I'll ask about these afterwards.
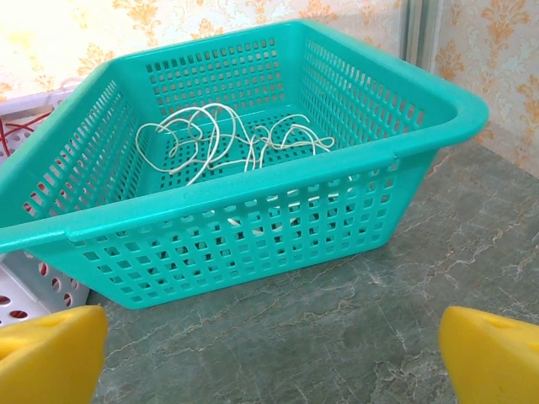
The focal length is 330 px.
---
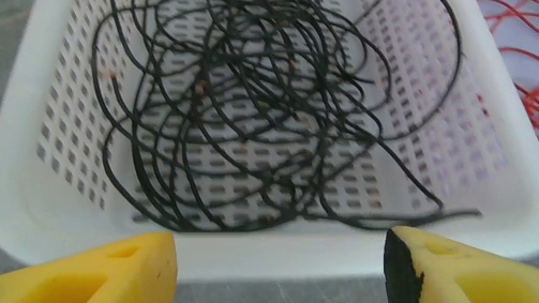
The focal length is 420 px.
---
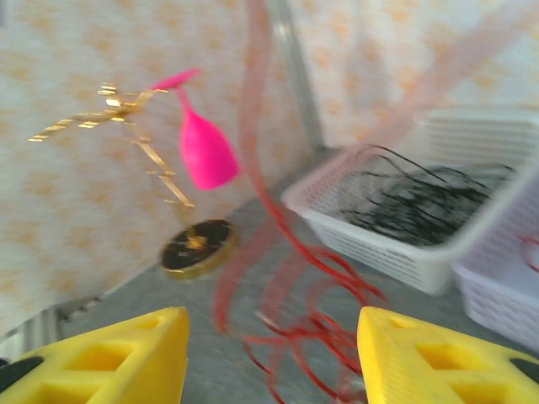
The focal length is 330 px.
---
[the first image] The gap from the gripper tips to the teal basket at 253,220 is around 3.1 in.
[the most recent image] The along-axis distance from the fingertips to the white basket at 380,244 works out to 8.8 in.
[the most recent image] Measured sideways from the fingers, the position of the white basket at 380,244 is 4.4 in right.
